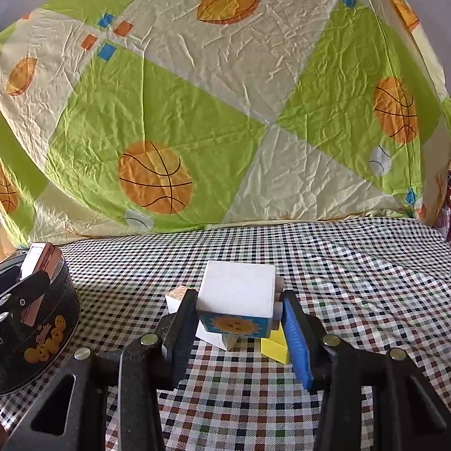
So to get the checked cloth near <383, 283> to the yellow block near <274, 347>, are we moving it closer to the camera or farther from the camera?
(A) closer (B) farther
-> (A)
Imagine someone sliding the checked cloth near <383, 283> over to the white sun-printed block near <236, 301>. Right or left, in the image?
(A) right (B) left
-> (B)
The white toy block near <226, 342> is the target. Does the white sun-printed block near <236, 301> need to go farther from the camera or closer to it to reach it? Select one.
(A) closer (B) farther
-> (B)
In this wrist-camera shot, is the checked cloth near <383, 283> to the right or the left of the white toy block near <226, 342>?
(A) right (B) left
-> (A)
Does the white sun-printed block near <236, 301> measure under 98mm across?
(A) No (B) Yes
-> (B)
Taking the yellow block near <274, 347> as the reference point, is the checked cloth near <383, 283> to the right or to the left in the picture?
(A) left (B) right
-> (B)
